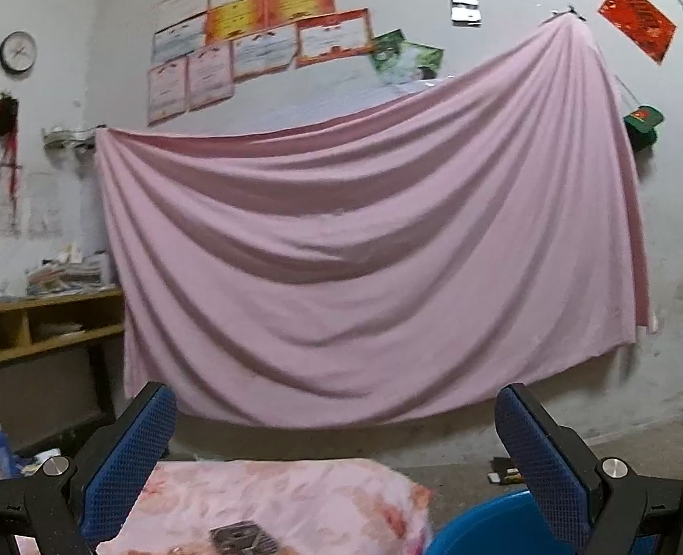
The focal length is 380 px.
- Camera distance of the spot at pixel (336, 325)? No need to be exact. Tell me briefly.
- Looks like 1.13 m.
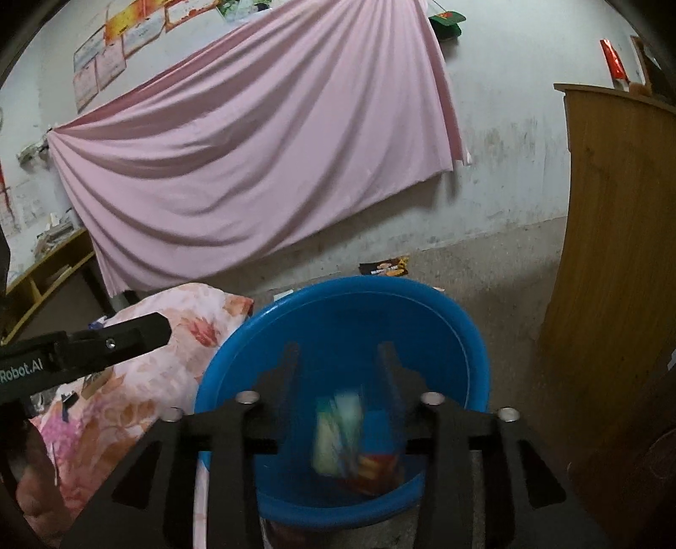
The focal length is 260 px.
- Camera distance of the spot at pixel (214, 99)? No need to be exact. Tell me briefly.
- Looks like 0.73 m.
